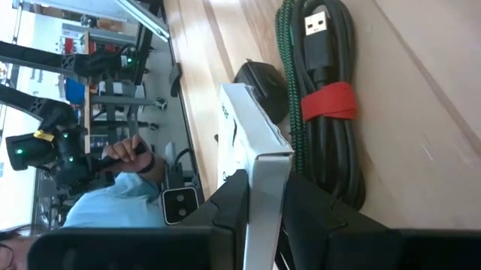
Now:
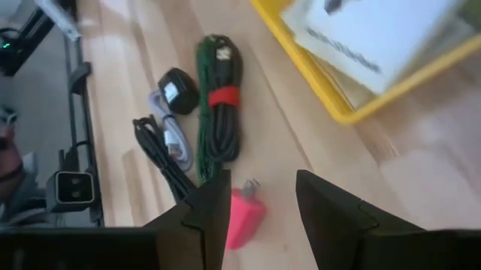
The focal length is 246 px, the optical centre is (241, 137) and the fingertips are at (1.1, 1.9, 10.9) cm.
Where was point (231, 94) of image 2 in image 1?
[337, 100]
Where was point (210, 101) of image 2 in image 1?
[304, 111]
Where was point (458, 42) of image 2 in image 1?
out of view
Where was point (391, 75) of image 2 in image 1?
out of view
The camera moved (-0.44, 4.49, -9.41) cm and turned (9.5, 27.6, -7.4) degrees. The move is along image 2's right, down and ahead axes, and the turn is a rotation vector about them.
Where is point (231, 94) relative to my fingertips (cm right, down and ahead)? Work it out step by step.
In image 1: (337, 100)
Lens distortion: small
With the camera's turn undone = (337, 100) rotated by (-9.5, -27.6, 7.4) degrees = (215, 147)
Disparity in y = 147 - 94 = 53 px
Pixels from centre = 147 - 137 = 10 px
Depth = (focal length * move down - pixels from centre * move ahead) / disparity = (246 * 4.49 - 10 * (-9.41)) / 53 = (1104.54 - (-94.1)) / 53 = 1198.64 / 53 = 22.6 cm
Right of the camera = (x - centre x) * depth / focal length = (231 - 241) * 22.6 / 246 = -0.9 cm
Down from the camera = (y - centre y) * depth / focal length = (94 - 137) * 22.6 / 246 = -4.0 cm
Offset = (right, down, depth) - fingertips = (-0.9, -4.0, 22.6) - (1.1, 1.9, 10.9) = (-2.0, -5.9, 11.7) cm
Would closing now pinch that exact spot? no
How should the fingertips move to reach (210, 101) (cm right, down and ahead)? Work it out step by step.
In image 1: (304, 111)
Lens distortion: small
With the camera's turn undone = (304, 111) rotated by (-9.5, -27.6, 7.4) degrees = (183, 153)
Disparity in y = 153 - 101 = 52 px
Pixels from centre = 153 - 137 = 16 px
Depth = (focal length * move down - pixels from centre * move ahead) / disparity = (246 * 4.49 - 16 * (-9.41)) / 52 = (1104.54 - (-150.56)) / 52 = 1255.1 / 52 = 24.1 cm
Right of the camera = (x - centre x) * depth / focal length = (210 - 241) * 24.1 / 246 = -3.0 cm
Down from the camera = (y - centre y) * depth / focal length = (101 - 137) * 24.1 / 246 = -3.5 cm
Offset = (right, down, depth) - fingertips = (-3.0, -3.5, 24.1) - (1.1, 1.9, 10.9) = (-4.1, -5.4, 13.2) cm
Would closing now pinch that exact spot? no
